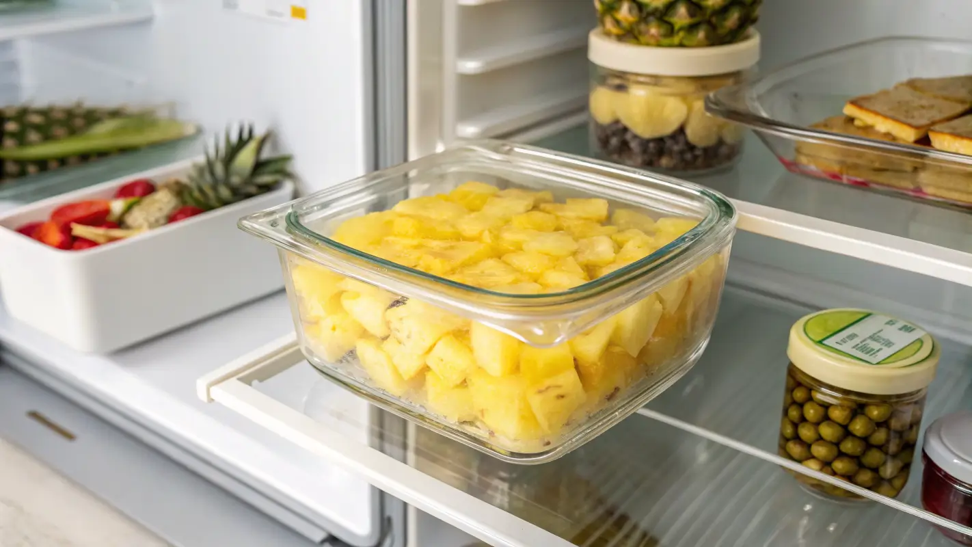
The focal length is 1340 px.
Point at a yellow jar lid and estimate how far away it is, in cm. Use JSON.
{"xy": [864, 352], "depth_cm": 69.9}
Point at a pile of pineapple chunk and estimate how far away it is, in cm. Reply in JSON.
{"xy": [501, 263], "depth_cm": 62.8}
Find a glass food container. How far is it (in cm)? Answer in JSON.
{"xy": [504, 288], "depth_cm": 60.0}
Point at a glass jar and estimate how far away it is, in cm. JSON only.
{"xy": [856, 398], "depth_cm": 69.4}
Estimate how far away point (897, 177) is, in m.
0.666
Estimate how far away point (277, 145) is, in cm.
97.4
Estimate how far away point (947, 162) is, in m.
0.640
